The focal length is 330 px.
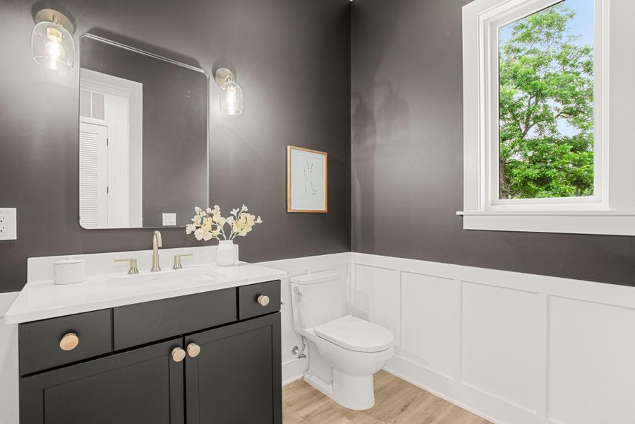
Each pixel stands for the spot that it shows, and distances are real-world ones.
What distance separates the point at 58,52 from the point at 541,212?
230cm

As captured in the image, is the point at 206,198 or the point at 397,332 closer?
the point at 206,198

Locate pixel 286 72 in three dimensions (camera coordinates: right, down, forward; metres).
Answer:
(-0.21, -0.96, 2.24)

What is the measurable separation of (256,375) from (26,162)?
132 centimetres

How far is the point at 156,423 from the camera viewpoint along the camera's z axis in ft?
3.87

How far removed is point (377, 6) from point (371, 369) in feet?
8.17

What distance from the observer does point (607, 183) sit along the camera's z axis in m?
1.48

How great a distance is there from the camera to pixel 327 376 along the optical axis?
225cm

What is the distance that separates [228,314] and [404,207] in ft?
4.61

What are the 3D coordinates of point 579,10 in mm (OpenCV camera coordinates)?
(1305, -999, 1624)

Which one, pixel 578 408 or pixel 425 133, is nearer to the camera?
pixel 578 408

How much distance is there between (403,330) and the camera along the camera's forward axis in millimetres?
2281

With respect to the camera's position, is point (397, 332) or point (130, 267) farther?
point (397, 332)

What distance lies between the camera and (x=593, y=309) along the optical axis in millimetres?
1513

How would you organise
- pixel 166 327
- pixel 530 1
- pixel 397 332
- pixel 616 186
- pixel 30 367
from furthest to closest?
pixel 397 332, pixel 530 1, pixel 616 186, pixel 166 327, pixel 30 367

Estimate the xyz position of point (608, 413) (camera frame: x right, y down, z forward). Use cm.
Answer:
(132, 91, 148)

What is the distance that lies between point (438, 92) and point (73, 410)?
2316mm

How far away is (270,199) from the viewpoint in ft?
7.05

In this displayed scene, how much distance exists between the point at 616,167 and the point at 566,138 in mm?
303

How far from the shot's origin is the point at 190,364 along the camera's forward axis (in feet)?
4.10

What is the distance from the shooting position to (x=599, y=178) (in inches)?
60.8

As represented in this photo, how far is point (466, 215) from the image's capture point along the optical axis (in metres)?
1.94

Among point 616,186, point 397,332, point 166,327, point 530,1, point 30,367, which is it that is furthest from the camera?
point 397,332
